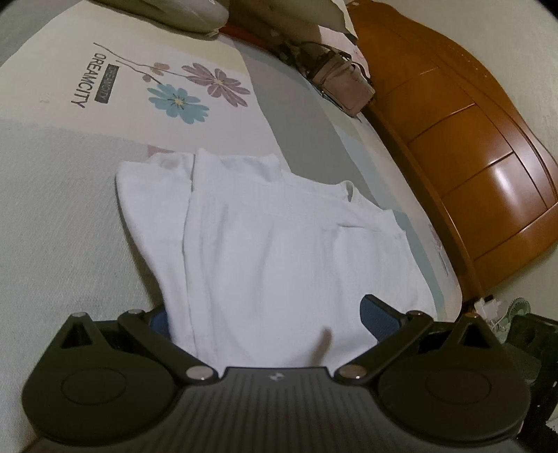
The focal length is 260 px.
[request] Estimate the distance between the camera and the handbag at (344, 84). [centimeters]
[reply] Roughly 68.7cm
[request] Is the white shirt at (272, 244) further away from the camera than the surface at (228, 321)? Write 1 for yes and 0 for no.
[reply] 1
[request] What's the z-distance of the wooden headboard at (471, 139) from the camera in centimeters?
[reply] Roughly 72.7cm
